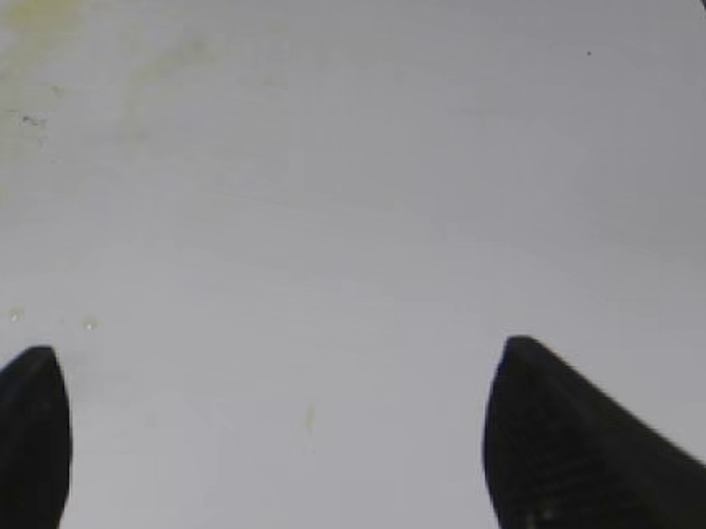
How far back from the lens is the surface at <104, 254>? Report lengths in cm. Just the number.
37.5
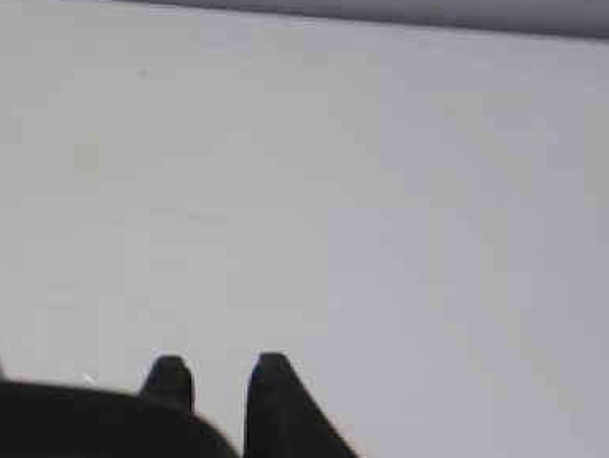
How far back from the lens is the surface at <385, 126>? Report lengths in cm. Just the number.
27.2
